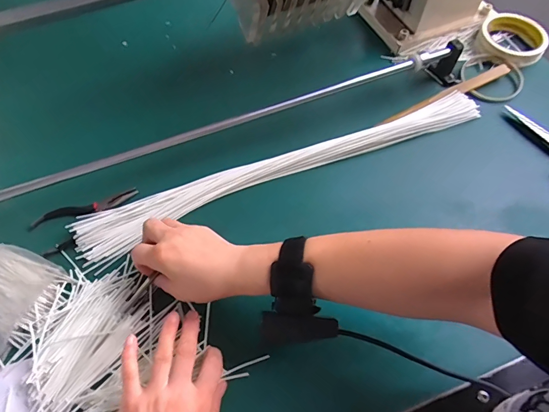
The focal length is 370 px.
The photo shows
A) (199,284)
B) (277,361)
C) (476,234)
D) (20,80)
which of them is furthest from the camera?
(20,80)

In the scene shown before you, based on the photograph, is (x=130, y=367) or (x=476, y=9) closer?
(x=130, y=367)

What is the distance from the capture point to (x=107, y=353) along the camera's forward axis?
34.8 cm

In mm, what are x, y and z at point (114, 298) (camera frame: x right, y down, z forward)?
(-171, 99, 387)

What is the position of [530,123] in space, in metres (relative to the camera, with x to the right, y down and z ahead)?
(0.346, -0.112, 0.531)

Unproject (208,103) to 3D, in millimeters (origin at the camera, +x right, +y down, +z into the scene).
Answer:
(-125, -193, 698)

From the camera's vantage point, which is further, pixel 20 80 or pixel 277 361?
pixel 20 80

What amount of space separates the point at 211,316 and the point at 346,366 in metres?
0.144

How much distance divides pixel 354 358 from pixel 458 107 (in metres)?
0.374

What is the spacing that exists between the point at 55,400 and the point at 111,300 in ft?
0.332

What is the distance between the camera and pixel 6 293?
0.394 metres

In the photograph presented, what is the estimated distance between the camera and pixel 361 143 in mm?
503

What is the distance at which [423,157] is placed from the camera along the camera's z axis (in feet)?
1.712

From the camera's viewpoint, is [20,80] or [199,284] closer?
[199,284]

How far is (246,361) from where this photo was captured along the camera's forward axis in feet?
1.211

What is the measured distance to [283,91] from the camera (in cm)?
66.1

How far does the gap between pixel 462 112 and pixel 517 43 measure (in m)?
0.204

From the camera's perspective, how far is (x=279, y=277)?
321mm

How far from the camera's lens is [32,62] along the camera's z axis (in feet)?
1.989

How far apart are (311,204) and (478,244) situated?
8.67 inches

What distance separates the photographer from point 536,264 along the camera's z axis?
255 mm

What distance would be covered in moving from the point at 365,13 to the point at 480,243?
1.623ft

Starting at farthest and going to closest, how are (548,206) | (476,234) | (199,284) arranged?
(548,206) > (199,284) > (476,234)
